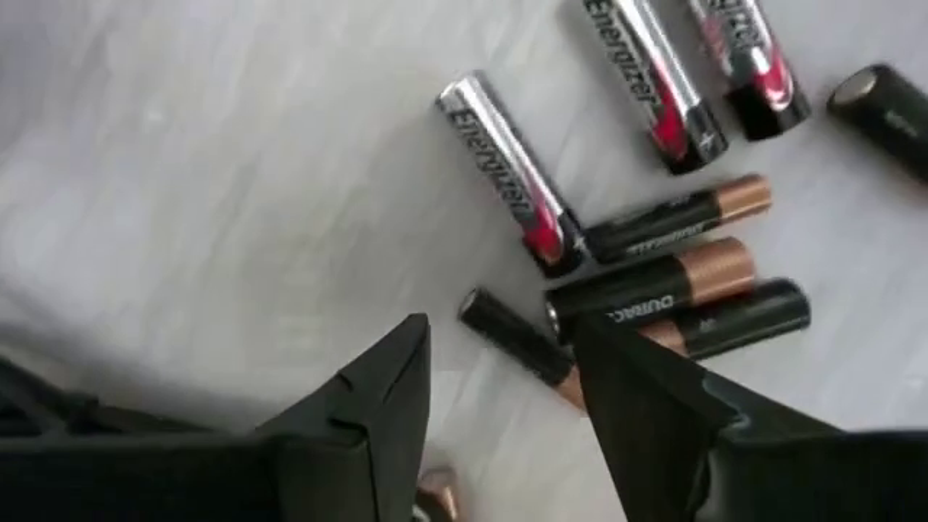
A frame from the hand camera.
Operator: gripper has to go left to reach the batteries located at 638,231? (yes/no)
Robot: No
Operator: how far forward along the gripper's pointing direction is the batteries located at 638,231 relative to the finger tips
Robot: Roughly 14 millimeters ahead of the tips.
